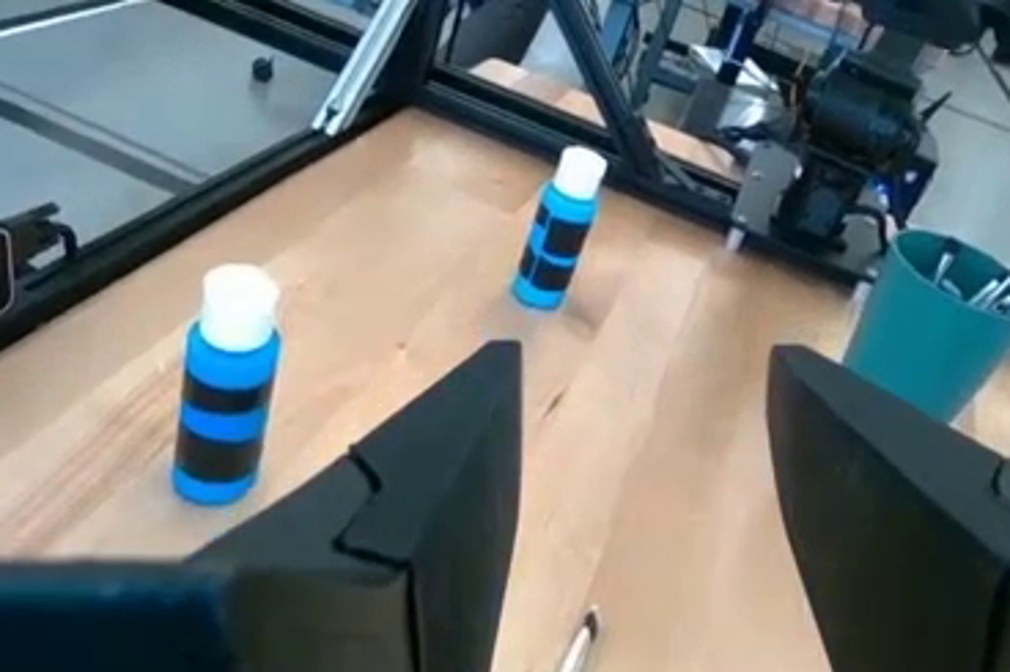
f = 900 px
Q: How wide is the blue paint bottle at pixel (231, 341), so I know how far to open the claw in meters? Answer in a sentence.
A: A gripper closing on the blue paint bottle at pixel (231, 341) needs an opening of about 0.032 m.
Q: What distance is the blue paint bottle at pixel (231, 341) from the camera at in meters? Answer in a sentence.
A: Seen from the camera, the blue paint bottle at pixel (231, 341) lies at a depth of 0.325 m.
